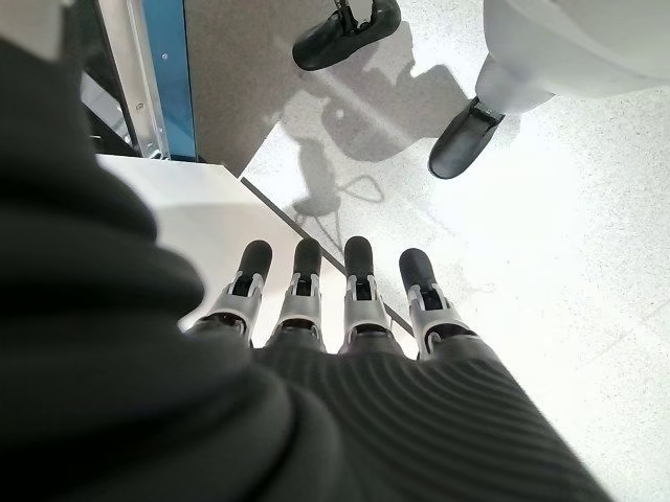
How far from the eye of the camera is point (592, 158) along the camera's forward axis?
473mm

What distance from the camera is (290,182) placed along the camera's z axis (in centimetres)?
62.0

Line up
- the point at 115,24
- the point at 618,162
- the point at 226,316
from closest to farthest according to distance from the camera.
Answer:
the point at 226,316, the point at 115,24, the point at 618,162

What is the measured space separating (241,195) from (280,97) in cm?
22.2

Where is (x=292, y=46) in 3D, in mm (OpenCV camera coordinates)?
(-27, -374, 567)

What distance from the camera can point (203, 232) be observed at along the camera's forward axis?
0.359m

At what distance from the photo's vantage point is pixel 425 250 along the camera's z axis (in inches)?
22.58

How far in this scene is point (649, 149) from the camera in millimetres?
449

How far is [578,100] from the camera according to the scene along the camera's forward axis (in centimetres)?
46.2

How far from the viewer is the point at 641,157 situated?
0.454m

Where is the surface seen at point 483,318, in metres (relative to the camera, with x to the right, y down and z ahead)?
(0.318, 0.119, 0.568)

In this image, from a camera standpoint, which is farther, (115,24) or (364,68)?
(364,68)

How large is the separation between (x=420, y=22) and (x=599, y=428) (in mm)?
763

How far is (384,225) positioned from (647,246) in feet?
1.309

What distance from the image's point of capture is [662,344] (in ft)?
1.615

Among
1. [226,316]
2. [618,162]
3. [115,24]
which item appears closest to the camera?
[226,316]

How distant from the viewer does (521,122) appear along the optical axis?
19.39 inches

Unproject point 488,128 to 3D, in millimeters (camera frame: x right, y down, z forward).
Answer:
(272, -189, 473)

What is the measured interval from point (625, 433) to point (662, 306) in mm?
239

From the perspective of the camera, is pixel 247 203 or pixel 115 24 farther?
pixel 247 203

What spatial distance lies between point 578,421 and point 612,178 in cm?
42.6

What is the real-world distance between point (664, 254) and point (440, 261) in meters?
0.325

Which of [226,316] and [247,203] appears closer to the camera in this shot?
[226,316]
